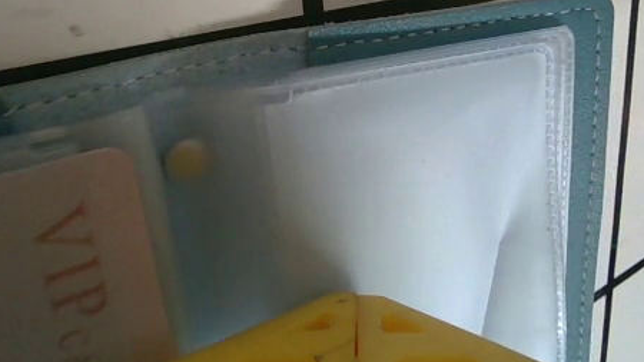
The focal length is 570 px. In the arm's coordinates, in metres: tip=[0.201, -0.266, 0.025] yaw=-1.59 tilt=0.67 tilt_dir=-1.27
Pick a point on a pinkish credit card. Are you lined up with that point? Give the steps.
Pinkish credit card: at (22, 292)
Going straight down, the gripper lands at: (303, 280)
Offset right in the picture ~ -0.046 m
Offset up in the picture ~ 0.019 m (as if seen from straight overhead; perspective puts the point's pixel below the landing spot)
Picture right, in the arm's axes = (cos(yaw), sin(yaw)) = (cos(-1.59), sin(-1.59)) = (-0.019, -1.000)
Picture up, in the arm's axes = (-sin(yaw), cos(yaw)) = (1.000, -0.019)
Move = offset right * picture right + offset up * picture up = -0.046 * (-0.019, -1.000) + 0.019 * (1.000, -0.019) = (0.020, 0.046) m
Target = tip + move = (0.201, -0.266) + (0.020, 0.046) = (0.221, -0.220) m
Length of the move = sqrt(0.020**2 + 0.046**2) = 0.050 m
Lined up (within 0.02 m)? 0.050 >= 0.02, so no
